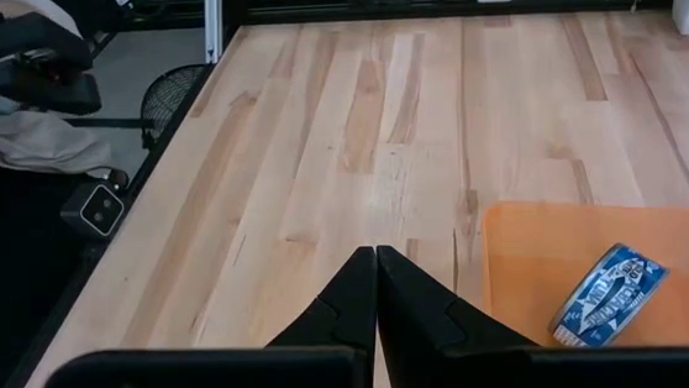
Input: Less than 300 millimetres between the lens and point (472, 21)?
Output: No
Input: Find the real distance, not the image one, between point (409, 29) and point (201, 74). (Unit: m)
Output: 0.327 metres
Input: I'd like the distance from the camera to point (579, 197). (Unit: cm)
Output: 39.1 centimetres
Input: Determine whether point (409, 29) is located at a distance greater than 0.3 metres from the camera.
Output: Yes
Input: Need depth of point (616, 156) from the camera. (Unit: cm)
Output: 41.6 centimetres
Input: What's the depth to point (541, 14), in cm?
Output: 59.9 centimetres
